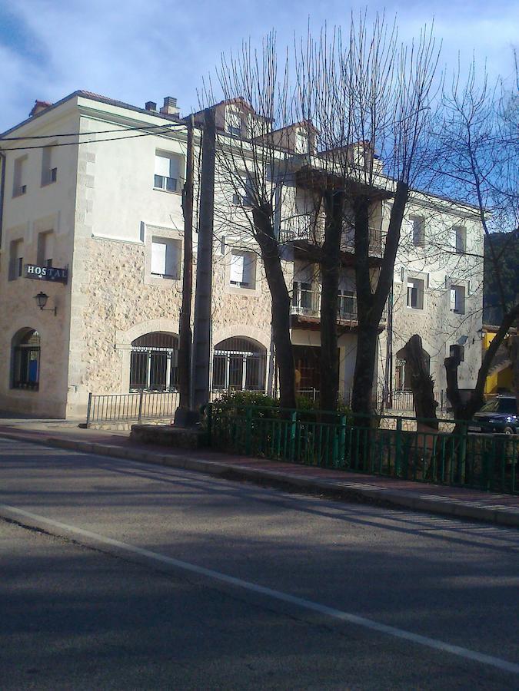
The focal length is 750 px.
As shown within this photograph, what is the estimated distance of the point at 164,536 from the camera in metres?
7.38

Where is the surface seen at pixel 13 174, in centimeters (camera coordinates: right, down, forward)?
(-866, -602, 2642)

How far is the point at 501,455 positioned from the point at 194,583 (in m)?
6.02

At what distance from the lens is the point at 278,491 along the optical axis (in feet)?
35.6

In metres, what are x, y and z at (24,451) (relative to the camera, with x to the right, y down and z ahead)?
(-4.67, 2.10, 14.89)

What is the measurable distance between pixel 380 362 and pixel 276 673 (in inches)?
1097

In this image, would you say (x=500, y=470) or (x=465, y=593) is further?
(x=500, y=470)

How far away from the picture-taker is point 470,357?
35.2 m

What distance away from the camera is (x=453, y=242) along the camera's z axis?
87.5ft

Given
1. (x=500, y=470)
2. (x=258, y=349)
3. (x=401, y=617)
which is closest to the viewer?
(x=401, y=617)

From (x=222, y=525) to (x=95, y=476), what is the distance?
3962mm

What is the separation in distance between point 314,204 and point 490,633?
12018mm

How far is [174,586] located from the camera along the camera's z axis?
18.4 feet

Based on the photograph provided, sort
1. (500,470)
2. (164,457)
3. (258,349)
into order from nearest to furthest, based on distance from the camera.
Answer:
(500,470), (164,457), (258,349)

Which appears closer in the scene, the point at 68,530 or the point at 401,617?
the point at 401,617

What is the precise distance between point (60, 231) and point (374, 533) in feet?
59.9

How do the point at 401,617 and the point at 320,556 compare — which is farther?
the point at 320,556

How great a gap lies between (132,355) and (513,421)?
1190 centimetres

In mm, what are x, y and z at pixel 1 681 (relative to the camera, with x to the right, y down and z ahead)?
(-1320, 1719, 3838)

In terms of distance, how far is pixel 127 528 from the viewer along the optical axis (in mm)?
7652

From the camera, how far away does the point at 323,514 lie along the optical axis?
30.0 feet

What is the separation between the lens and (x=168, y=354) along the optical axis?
2559cm

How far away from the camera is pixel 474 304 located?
116ft
